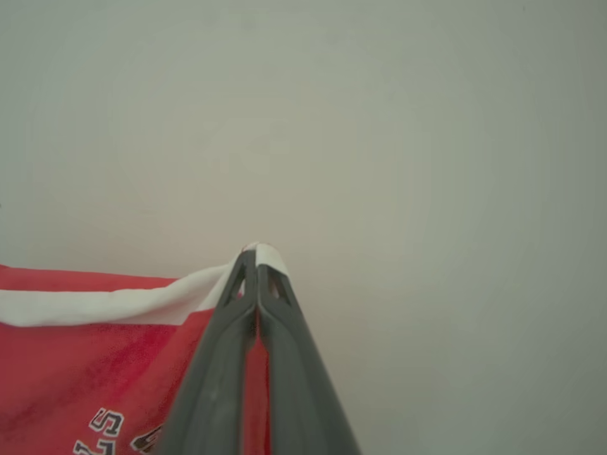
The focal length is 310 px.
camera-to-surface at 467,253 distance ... 22.1cm.
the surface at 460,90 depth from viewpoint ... 19.9cm.
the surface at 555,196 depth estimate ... 20.6cm.
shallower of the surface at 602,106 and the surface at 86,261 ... The surface at 602,106.
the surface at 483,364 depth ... 23.8cm.
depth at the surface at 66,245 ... 27.2cm.
